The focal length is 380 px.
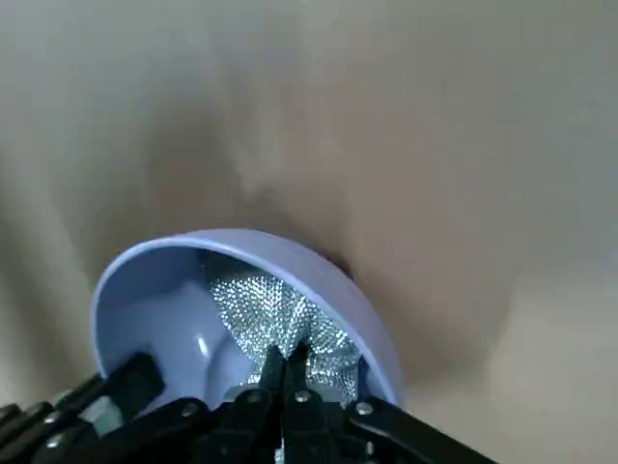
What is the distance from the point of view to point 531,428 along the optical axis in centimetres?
17.5

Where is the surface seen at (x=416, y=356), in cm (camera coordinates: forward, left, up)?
(18.2, -5.2, -6.0)

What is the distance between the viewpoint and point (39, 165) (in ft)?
0.743

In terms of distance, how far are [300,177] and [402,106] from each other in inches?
2.06

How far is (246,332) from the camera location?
0.186 m

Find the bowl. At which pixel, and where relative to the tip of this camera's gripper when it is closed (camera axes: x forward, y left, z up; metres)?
(291,259), offset (-0.028, -0.002, 0.046)

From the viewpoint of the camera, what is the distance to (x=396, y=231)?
161 mm

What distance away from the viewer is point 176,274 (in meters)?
0.180

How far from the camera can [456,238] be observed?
153 millimetres

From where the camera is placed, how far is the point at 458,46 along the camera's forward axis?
0.417ft

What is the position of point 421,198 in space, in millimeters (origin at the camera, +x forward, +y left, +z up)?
(152, -45, 14)

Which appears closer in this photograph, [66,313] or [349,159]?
[349,159]

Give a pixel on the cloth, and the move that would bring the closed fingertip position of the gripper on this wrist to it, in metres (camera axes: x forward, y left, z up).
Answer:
(271,311), offset (0.014, 0.009, 0.019)

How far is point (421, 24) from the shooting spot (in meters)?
0.128

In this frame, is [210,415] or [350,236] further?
[350,236]

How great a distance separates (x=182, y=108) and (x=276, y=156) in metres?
0.052

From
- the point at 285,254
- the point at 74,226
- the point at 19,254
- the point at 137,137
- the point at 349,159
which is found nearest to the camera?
the point at 285,254

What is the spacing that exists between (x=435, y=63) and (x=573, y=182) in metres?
0.064

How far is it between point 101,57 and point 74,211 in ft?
0.323
